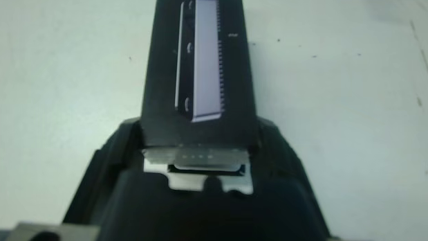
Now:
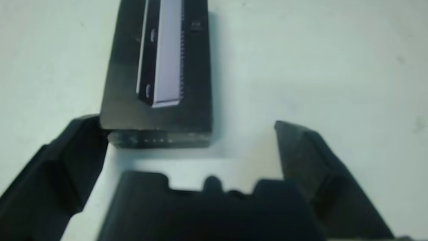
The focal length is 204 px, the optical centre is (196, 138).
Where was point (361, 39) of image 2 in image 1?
[398, 82]
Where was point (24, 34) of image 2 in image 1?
[85, 71]
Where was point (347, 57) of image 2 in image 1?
[382, 102]
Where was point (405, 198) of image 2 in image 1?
[413, 238]
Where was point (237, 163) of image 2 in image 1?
hidden
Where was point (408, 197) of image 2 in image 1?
[416, 237]
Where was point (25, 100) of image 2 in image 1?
[96, 138]
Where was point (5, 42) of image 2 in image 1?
[68, 79]
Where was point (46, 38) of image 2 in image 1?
[106, 77]
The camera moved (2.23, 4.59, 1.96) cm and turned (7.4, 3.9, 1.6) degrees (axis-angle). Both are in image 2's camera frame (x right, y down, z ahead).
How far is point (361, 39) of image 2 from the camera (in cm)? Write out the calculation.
Same point in image 1: (398, 82)
Lens distortion: too large to triangulate
Depth by eye ≈ 14.5 cm
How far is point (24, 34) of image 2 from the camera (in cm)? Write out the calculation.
Same point in image 1: (85, 71)
Lens distortion: small
Corrected for the turn = (85, 71) rotated by (-7.4, -3.9, -1.6) degrees = (69, 100)
Shift in y = 100 - 34 = 66 px
Pixels from centre = 100 - 138 = -38 px
Depth = (focal length × move down - pixels from centre × move ahead) / shift = (204 × 4.59 - (-38) × 1.96) / 66 = (936.36 - (-74.48)) / 66 = 1010.84 / 66 = 15.3 cm
